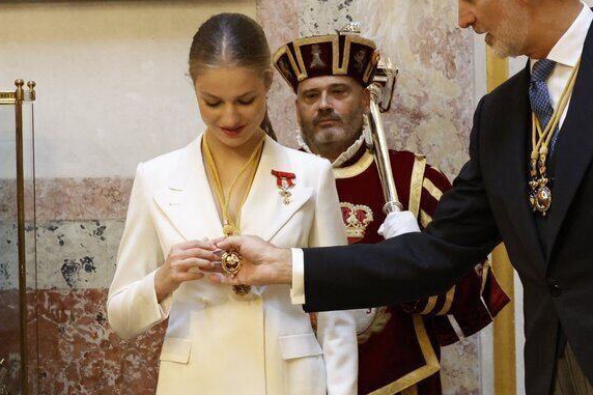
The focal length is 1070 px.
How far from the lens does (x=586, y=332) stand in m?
2.45

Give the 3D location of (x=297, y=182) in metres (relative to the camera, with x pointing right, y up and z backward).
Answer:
(0.00, 0.04, -2.69)

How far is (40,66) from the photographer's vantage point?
4375 mm

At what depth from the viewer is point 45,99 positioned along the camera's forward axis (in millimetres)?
4389

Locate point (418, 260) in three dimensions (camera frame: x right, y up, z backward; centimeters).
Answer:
(33, -17, -294)

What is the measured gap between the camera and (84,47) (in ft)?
14.4

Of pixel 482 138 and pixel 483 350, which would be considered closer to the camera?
pixel 482 138

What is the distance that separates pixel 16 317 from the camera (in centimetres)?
364

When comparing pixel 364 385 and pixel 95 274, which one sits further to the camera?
pixel 95 274

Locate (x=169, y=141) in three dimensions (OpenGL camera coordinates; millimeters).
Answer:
(-527, 232, -4415)

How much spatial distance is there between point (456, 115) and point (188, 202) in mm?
2073

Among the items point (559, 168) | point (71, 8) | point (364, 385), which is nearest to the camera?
point (559, 168)

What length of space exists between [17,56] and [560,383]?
2.73m

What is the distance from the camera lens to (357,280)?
276cm

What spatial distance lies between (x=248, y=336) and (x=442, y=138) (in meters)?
2.12

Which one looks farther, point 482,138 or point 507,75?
point 507,75

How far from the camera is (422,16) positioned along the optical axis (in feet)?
14.0

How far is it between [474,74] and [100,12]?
5.18ft

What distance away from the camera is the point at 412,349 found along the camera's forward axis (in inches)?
149

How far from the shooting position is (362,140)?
3.96 metres

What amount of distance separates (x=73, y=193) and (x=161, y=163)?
1.75 metres

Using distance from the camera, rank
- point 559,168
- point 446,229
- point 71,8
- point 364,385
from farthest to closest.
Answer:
point 71,8
point 364,385
point 446,229
point 559,168

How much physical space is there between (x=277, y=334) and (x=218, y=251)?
0.27 metres
